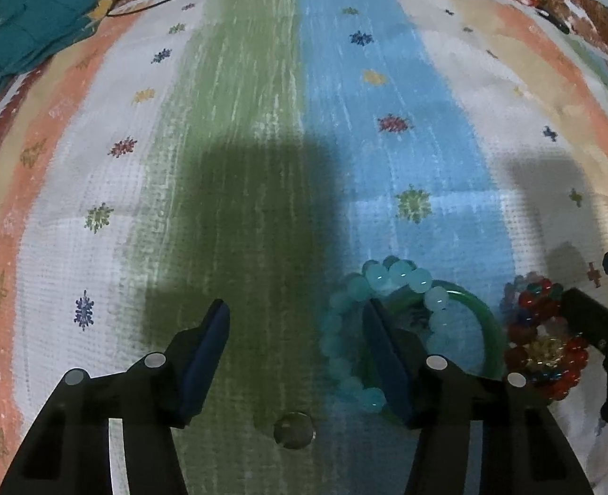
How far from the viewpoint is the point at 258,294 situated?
13.6 centimetres

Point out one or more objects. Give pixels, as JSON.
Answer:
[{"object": "multicoloured bead string", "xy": [536, 295]}, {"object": "dark red bead bracelet", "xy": [566, 379]}, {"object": "teal cloth", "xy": [40, 12]}, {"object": "green bangle", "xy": [486, 324]}, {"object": "small ring", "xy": [293, 430]}, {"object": "pale blue bead bracelet", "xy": [384, 282]}]

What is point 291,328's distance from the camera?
0.429ft

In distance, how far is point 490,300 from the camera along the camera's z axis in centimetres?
13.0

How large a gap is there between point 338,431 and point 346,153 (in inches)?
5.83

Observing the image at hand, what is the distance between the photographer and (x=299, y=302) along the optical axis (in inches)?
5.32

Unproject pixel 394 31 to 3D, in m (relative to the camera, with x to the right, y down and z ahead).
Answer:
(0.089, -0.204, 0.211)

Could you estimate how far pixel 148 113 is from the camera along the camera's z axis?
180mm

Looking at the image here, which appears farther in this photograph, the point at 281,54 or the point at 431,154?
the point at 281,54

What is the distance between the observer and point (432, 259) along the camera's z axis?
0.458 feet

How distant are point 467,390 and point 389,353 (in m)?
0.030

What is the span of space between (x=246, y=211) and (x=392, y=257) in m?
0.079

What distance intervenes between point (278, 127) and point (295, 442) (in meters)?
0.174

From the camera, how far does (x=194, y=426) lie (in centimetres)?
11.0

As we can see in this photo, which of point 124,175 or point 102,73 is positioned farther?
point 102,73

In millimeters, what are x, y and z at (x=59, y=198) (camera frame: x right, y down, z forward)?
(-180, -34, 155)

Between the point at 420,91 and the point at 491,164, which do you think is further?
the point at 420,91

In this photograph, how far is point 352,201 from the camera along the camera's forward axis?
15.2 cm
